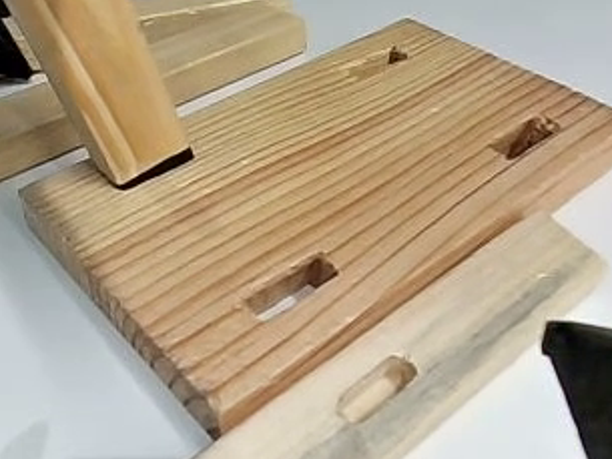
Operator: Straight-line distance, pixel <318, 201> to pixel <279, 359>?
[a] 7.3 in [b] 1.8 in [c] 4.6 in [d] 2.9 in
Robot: d
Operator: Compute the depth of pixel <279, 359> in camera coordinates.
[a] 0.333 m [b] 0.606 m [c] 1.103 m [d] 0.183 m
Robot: d
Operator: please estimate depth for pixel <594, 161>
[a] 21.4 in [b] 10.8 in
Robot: b
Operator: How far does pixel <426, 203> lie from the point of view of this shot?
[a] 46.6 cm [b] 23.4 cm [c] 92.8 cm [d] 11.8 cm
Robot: b
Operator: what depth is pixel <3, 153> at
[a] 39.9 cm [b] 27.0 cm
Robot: b
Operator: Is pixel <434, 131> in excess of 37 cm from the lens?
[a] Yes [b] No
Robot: b
